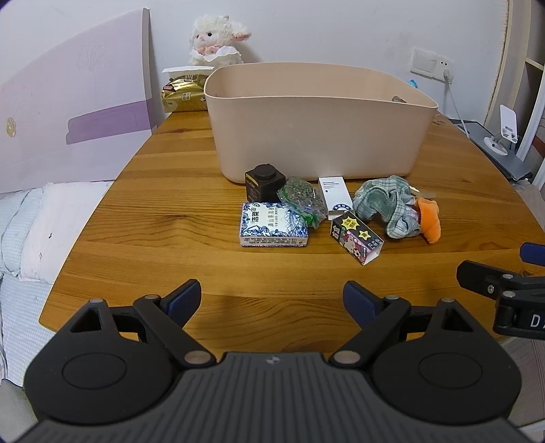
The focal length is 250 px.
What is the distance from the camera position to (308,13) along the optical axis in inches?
20.47

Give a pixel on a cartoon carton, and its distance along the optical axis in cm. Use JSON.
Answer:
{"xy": [358, 239], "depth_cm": 23.0}

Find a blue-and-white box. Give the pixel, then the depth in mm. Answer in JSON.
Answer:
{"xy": [273, 229], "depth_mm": 240}

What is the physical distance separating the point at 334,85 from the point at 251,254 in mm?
341

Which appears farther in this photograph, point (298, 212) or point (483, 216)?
point (483, 216)

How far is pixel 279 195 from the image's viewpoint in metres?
0.259

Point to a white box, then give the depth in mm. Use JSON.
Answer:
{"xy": [336, 196], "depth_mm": 286}

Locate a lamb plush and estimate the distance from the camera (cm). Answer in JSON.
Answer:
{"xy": [215, 41], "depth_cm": 49.6}

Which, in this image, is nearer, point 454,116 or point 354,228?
point 354,228

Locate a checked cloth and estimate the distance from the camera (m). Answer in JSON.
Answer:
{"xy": [388, 204], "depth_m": 0.241}

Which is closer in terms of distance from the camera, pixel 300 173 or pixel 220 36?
pixel 300 173

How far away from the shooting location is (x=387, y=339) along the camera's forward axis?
2.78 inches

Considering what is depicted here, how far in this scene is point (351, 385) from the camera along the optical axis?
4.9cm

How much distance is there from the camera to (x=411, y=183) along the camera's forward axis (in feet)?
1.083

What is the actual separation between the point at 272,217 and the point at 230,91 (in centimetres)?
26.1

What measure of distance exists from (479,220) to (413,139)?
0.157 m

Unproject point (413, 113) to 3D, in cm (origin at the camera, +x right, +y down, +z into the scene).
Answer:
(16.2, -12.6, 24.5)

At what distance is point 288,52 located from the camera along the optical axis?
0.610m

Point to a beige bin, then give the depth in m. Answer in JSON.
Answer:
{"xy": [317, 136], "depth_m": 0.262}

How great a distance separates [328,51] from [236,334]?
2.419 ft

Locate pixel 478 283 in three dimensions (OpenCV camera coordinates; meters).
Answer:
(0.135, 0.041, 0.125)

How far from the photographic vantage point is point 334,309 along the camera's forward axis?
205 mm

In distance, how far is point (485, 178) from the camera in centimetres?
36.1
